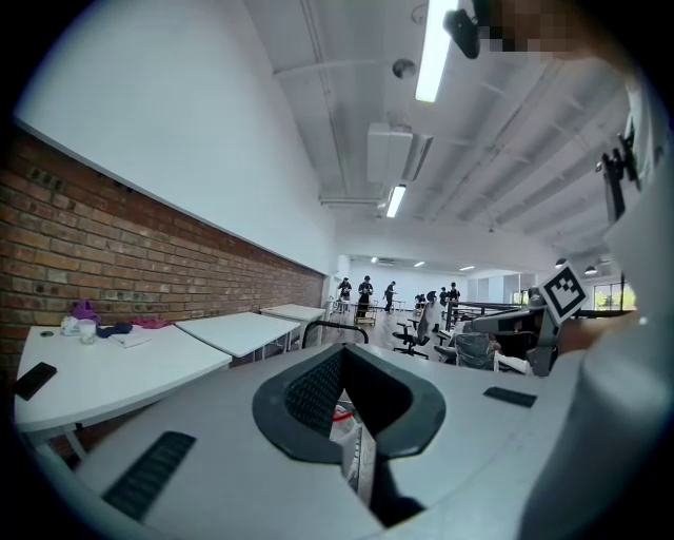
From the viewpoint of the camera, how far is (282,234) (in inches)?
70.32

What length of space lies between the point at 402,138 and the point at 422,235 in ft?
10.831

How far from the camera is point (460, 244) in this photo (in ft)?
12.817

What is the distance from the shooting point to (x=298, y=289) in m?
2.751

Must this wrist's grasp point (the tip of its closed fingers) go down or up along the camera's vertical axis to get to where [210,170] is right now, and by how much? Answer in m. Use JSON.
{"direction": "up", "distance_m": 0.669}

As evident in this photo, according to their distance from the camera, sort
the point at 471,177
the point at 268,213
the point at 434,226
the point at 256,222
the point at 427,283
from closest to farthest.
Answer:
1. the point at 256,222
2. the point at 268,213
3. the point at 471,177
4. the point at 434,226
5. the point at 427,283

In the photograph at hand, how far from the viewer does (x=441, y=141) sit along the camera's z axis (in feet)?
5.917

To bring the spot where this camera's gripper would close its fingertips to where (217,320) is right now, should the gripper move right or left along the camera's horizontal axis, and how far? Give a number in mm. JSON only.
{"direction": "left", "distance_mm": 930}

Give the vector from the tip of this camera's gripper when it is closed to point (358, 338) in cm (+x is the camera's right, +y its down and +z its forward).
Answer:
(41.8, 153.4, 329.3)

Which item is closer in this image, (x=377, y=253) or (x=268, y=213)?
(x=268, y=213)

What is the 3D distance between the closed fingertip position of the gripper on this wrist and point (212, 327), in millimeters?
1149

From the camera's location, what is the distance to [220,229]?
97.4 centimetres

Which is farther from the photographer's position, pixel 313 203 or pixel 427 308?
pixel 313 203

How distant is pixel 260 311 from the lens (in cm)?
165.7

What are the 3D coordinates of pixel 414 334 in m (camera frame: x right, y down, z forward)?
(1.284, 1.153, 2.467)

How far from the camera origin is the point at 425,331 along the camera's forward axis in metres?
2.183

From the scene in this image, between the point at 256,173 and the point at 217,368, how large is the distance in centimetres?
143.6

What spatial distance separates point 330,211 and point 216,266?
3.212m

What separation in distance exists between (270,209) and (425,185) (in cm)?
313.7

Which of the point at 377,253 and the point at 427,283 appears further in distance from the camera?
the point at 427,283

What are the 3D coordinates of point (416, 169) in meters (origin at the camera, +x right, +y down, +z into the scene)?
(1.037, -1.336, 1.820)

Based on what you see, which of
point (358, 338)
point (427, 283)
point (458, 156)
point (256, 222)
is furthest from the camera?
point (427, 283)

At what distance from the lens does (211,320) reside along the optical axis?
94.9cm

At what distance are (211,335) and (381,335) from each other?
12.054 feet

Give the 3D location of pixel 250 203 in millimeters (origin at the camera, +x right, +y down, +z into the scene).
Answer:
(-755, -548, 1178)

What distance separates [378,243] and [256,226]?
3.594 metres

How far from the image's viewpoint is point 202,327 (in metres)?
0.783
